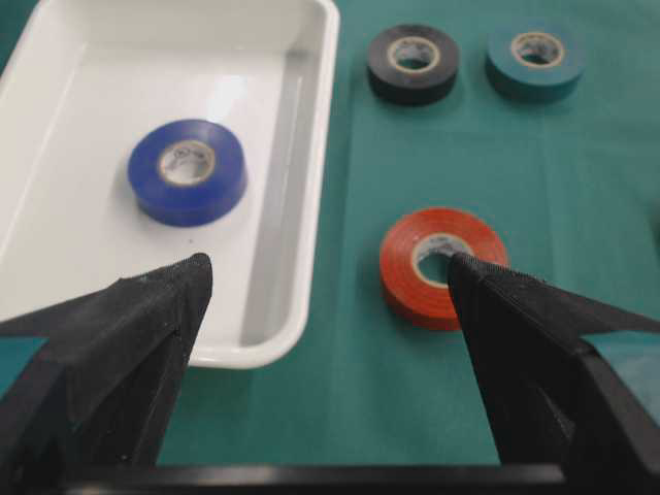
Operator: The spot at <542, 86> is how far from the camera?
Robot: 18.1 in
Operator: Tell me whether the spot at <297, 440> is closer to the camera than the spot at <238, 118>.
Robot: yep
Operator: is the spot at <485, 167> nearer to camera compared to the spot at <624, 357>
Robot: nope
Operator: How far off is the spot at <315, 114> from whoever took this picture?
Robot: 16.5 in
